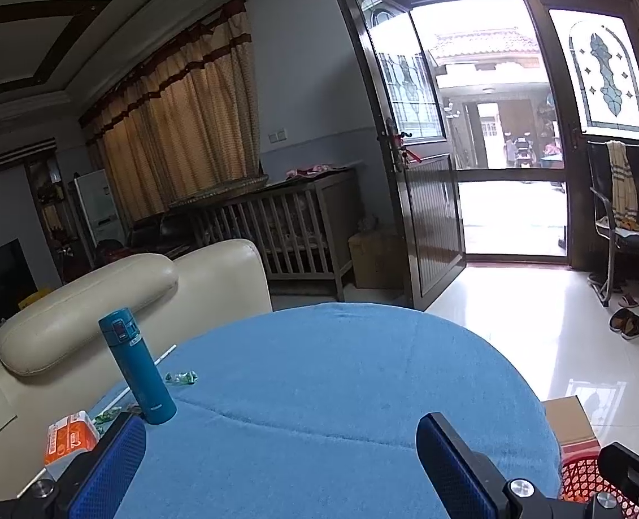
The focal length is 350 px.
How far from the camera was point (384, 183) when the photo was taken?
2.577 meters

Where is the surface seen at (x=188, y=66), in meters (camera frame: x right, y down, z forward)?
(-1.192, -1.959, 2.872)

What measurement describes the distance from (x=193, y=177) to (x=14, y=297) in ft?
8.512

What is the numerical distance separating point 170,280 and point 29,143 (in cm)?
441.4

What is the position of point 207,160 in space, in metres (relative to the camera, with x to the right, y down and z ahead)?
(-1.070, -1.017, 3.227)

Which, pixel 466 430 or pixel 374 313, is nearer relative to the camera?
pixel 466 430

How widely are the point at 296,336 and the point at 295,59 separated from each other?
101.05 inches

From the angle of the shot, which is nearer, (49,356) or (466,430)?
(466,430)

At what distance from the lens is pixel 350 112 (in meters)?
2.530

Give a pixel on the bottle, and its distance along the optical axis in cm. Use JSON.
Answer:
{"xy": [138, 370], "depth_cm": 50.3}

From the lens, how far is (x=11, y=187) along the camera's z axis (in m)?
3.047

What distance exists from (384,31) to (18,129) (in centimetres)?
441.9

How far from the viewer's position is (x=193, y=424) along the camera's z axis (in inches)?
20.21

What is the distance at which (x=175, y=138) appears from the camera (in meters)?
3.281

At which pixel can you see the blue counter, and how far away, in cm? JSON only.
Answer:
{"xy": [336, 440], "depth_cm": 43.6}

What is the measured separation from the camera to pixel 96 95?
3497 mm

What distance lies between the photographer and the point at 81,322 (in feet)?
2.051

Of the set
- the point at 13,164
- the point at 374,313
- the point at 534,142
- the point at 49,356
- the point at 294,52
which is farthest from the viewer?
the point at 13,164

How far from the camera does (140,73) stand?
10.290 ft
